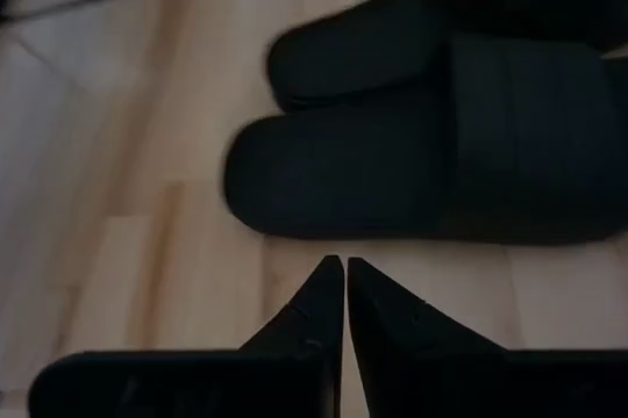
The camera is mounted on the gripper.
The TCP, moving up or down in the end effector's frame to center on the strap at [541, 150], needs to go 2.4 centimetres up.
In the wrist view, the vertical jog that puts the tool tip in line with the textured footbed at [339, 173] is 0.1 centimetres up.
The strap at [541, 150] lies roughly 12.0 centimetres from the fingertips.
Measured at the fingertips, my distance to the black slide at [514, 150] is 11.2 centimetres.
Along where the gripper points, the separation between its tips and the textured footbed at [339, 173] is 11.9 centimetres.
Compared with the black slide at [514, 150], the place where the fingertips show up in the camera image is lower.
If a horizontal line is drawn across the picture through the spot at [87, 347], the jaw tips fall above it.
